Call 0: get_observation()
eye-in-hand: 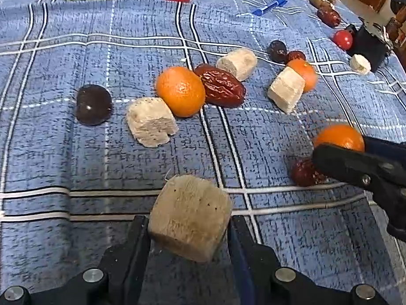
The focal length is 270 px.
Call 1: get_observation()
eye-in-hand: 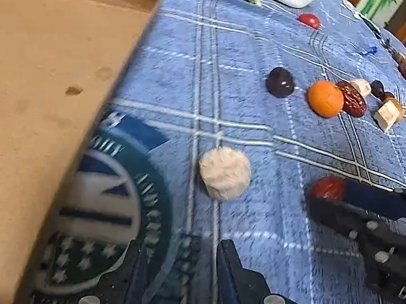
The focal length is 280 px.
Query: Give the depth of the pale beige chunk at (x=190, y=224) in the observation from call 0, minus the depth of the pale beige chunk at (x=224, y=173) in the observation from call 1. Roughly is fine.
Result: -5 centimeters
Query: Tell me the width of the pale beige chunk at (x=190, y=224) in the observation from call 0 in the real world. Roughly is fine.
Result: 3 centimeters
